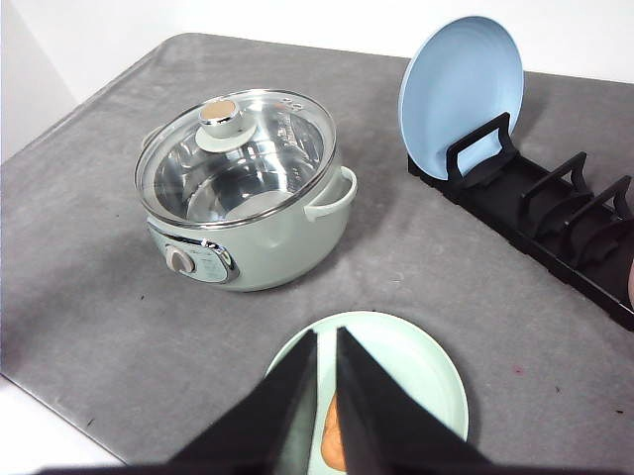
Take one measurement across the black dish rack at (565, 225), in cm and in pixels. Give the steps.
True size ~ 13.1 cm
Edges: (517, 248), (585, 155)
Size in the image = sqrt((585 - 517)**2 + (248 - 155)**2) = 115 px
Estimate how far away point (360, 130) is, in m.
0.735
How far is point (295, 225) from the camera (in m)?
0.479
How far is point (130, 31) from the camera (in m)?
1.180
